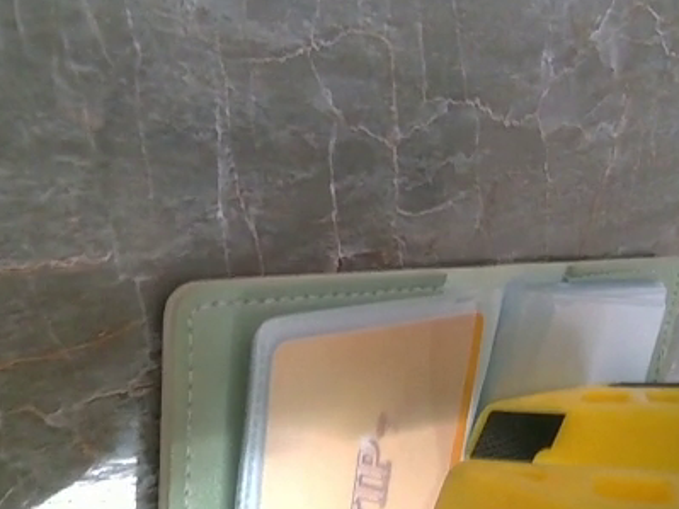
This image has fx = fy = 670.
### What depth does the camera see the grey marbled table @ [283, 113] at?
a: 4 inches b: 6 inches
a

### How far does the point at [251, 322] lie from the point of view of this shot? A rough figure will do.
4 inches

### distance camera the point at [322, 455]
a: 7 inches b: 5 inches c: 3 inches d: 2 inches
b

